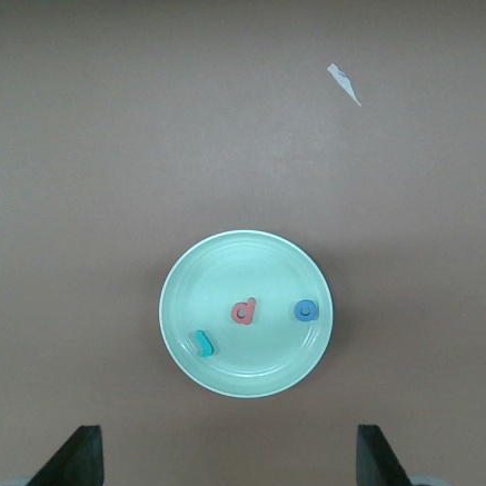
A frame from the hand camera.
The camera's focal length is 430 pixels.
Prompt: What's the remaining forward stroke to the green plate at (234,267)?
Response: 34.1 cm

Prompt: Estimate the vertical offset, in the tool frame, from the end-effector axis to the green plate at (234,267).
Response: up 3.7 cm

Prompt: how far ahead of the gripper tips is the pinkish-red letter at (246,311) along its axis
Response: 34.2 cm

